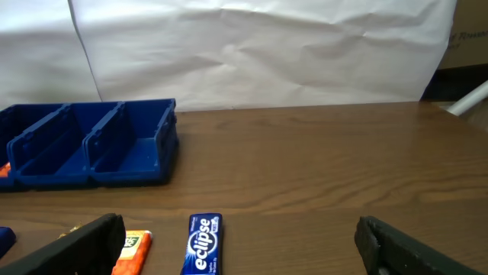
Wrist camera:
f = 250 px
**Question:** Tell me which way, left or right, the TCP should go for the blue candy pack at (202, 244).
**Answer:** left

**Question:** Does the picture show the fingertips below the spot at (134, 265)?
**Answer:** no

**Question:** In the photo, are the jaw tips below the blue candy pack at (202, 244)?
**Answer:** no

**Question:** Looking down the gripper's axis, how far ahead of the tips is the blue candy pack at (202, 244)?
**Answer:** 0.104 meters

